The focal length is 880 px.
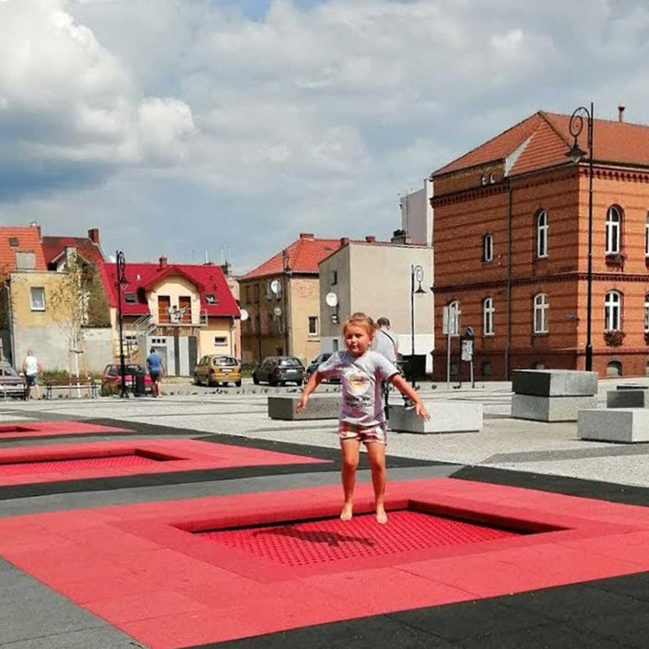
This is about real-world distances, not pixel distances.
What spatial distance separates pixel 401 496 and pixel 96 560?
3.29 meters

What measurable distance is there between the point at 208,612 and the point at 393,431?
10890 mm

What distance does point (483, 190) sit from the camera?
45.5 m

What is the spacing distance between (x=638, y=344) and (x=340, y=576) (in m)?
38.8

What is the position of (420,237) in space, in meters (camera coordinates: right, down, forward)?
(8.07, -7.32, 74.12)

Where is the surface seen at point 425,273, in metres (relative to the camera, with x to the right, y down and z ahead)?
(7.49, -3.76, 65.44)

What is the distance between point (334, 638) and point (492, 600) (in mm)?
1080

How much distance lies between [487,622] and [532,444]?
29.9 feet

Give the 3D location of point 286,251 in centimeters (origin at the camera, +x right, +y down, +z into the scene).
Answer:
(-329, -633, 7700)

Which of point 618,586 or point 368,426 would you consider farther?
point 368,426

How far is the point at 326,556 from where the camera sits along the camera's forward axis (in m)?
6.14

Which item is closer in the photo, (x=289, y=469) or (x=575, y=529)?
(x=575, y=529)

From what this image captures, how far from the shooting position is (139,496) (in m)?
8.70

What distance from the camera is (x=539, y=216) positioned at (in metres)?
42.4

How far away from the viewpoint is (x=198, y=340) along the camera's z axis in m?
74.0

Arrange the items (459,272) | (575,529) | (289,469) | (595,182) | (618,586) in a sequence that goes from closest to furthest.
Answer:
(618,586) < (575,529) < (289,469) < (595,182) < (459,272)

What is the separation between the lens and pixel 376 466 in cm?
699

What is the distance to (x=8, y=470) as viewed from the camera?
1135 centimetres

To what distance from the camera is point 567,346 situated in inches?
1582

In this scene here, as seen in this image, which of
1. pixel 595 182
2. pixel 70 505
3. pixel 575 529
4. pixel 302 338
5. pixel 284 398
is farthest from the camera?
pixel 302 338

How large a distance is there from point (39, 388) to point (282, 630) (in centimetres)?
3297

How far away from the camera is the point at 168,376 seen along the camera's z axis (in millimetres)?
69375

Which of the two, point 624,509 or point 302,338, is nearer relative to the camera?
point 624,509
